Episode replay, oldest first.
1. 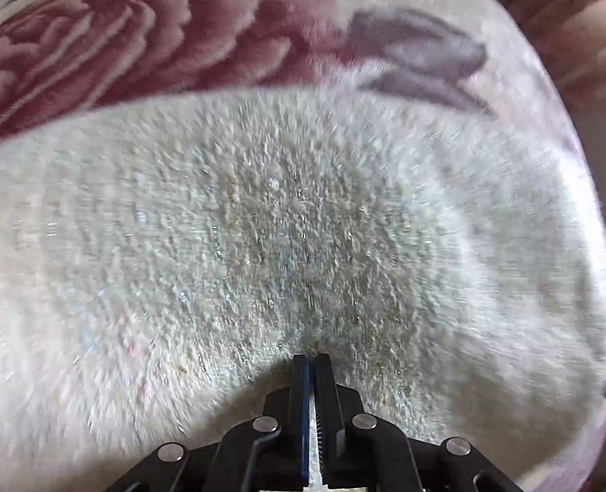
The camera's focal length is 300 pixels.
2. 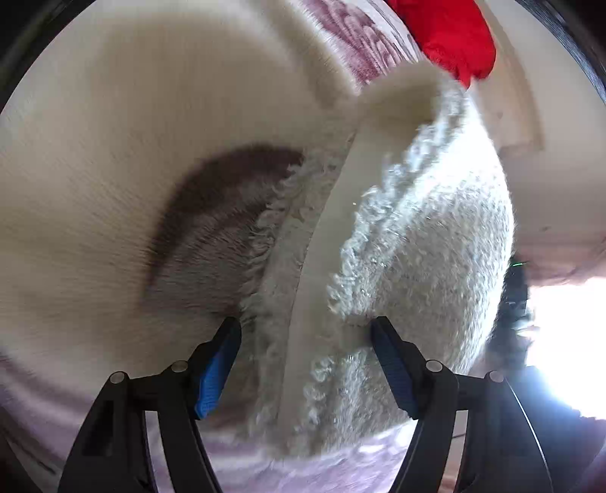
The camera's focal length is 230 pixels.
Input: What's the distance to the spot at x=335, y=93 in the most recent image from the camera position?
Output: Roughly 17.7cm from the viewpoint.
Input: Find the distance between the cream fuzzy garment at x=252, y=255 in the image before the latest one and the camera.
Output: I'd say 11.9cm.
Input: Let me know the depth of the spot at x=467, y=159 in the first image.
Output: Depth: 15.0cm.
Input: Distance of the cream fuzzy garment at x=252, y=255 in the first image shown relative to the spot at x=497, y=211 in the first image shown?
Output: Roughly 13.5cm in a straight line.
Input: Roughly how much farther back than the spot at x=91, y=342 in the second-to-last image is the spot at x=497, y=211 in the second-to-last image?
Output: Looks like 4.7cm.
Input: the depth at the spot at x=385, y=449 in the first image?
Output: The depth is 5.4cm.
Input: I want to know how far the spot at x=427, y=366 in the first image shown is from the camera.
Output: 11.5cm, roughly.
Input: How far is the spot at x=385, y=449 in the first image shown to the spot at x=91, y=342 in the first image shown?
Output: Estimated: 11.6cm.
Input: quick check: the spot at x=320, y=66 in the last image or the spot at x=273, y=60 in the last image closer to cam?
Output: The spot at x=273, y=60 in the last image is nearer.
